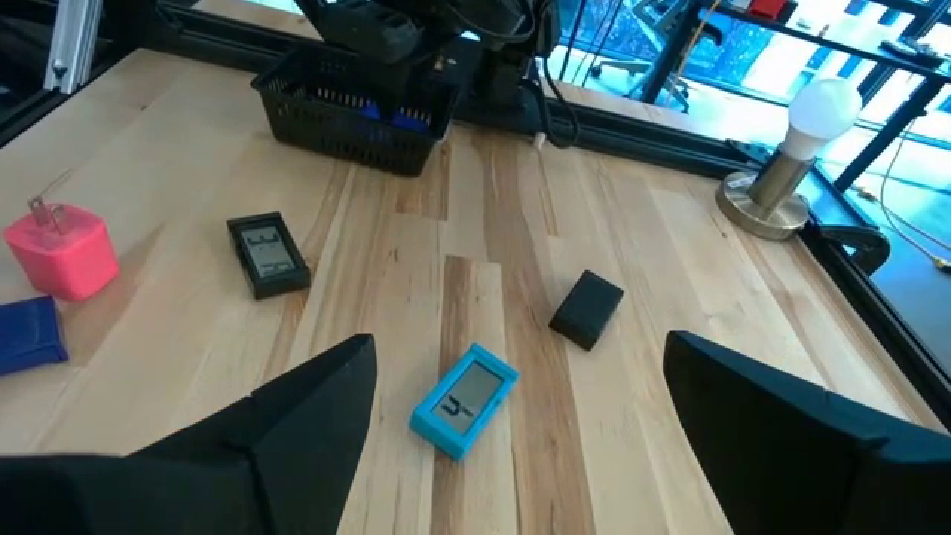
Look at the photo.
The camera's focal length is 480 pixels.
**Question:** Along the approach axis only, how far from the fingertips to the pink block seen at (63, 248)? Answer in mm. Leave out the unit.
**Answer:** 137

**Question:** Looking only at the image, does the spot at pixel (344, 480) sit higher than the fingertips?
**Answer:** no

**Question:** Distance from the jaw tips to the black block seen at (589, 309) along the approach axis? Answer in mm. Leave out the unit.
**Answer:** 221

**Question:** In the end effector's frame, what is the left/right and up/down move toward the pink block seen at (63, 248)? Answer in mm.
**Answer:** left: 230 and down: 22

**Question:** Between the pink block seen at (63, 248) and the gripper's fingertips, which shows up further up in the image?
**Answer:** the pink block seen at (63, 248)

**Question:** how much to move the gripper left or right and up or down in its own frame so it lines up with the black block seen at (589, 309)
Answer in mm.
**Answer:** right: 64 and down: 96

